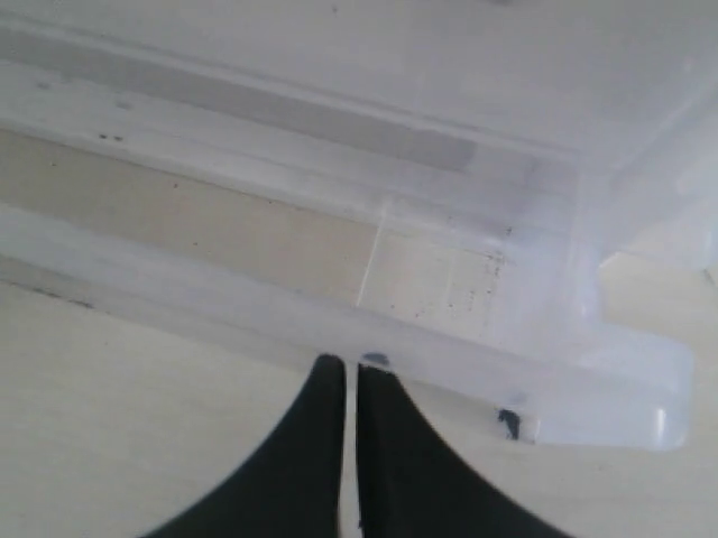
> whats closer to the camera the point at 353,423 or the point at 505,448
point at 353,423
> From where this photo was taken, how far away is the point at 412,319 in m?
0.180
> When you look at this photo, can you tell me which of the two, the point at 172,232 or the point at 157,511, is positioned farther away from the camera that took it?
point at 172,232
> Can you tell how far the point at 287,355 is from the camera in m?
0.176
